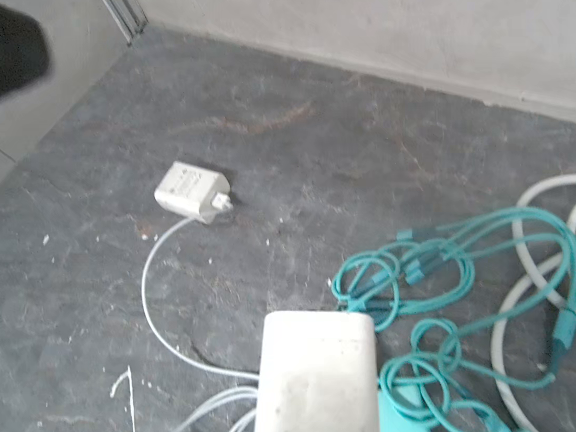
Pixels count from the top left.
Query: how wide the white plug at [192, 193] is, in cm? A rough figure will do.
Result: approx. 5 centimetres
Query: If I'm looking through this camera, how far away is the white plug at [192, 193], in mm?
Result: approx. 340 millimetres
